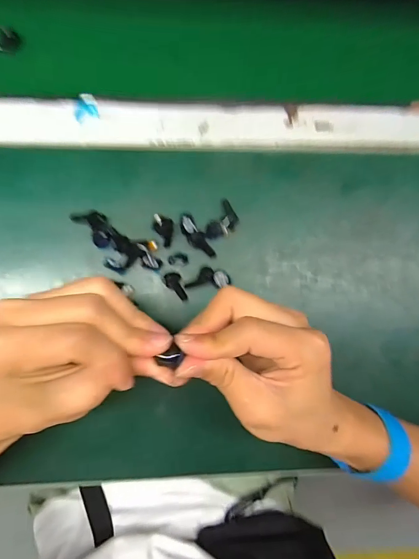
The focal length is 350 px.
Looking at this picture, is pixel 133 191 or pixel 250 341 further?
pixel 133 191

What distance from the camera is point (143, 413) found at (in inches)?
14.72

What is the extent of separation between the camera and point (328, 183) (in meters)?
0.335

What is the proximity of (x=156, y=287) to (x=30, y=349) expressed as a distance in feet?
0.508

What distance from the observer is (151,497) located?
1.469ft

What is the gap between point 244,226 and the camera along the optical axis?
1.075ft

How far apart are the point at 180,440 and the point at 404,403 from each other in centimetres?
22.5

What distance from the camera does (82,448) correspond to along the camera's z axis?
343mm

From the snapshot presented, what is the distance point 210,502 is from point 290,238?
34.4 cm

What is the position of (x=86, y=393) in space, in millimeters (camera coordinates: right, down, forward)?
(-72, 67, 206)

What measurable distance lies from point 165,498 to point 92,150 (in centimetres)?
41.9

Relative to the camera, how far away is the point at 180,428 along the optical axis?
0.379 meters

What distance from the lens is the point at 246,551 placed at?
38.9 centimetres

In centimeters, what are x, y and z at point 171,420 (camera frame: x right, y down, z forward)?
(-4.1, 15.1, 37.8)

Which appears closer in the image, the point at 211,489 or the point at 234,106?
the point at 234,106

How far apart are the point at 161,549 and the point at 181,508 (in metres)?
0.074

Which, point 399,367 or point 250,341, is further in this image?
point 399,367

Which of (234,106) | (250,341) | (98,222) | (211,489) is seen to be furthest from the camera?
(211,489)

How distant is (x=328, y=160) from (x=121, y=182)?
0.642 feet

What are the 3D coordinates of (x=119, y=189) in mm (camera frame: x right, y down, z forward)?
(-83, -84, 328)

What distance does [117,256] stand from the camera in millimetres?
310

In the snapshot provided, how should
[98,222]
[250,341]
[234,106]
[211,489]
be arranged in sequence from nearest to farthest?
[250,341]
[98,222]
[234,106]
[211,489]

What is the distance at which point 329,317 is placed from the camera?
32.9cm
